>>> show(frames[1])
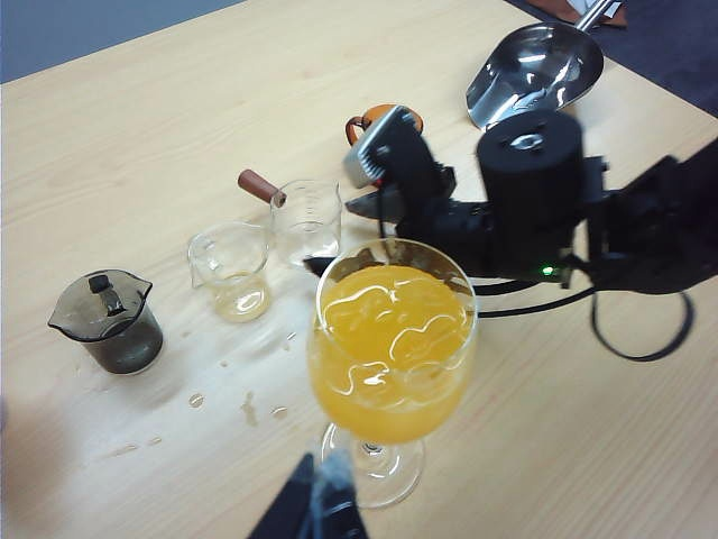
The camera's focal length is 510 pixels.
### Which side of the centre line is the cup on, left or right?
Left

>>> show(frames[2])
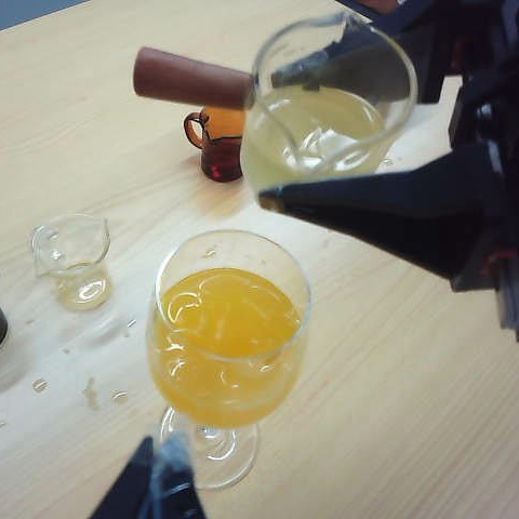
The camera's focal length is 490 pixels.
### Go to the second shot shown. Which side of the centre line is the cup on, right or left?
Left

